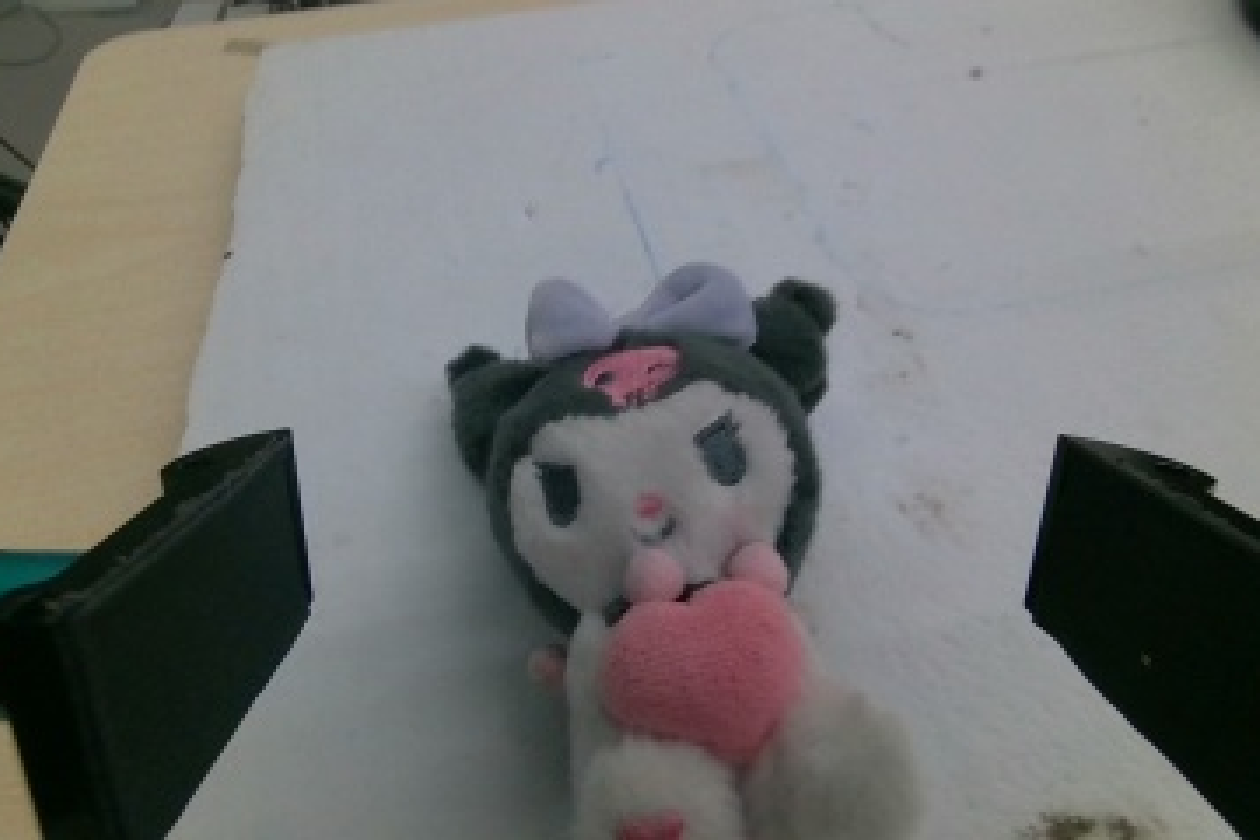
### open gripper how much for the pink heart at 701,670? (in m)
approximately 0.027m

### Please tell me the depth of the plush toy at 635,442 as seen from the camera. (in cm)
approximately 12.8cm

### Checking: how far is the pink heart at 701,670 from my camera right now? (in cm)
approximately 10.4cm

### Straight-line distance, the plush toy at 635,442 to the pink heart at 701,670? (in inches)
approximately 1.6in

